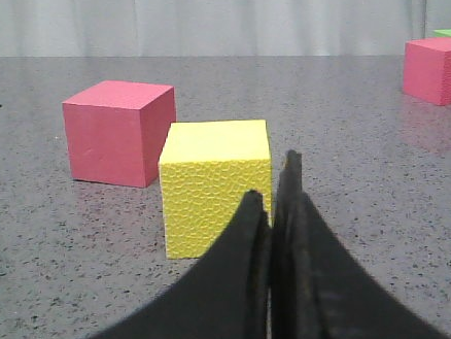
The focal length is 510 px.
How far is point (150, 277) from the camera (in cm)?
27.1
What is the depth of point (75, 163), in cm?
37.4
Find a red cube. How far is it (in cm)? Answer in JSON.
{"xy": [443, 68], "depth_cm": 52.8}
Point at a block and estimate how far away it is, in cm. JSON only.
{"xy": [118, 121], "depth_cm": 35.3}
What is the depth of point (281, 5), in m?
0.756
